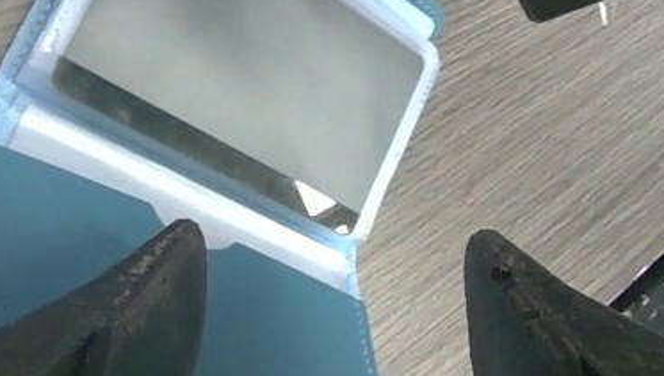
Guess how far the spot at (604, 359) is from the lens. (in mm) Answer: 82 mm
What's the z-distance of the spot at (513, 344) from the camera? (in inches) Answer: 4.2 in
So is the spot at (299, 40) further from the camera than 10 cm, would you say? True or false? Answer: true
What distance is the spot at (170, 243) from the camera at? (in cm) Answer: 13.3 cm
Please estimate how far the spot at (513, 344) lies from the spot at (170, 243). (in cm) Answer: 6.0 cm
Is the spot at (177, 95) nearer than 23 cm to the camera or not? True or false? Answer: true
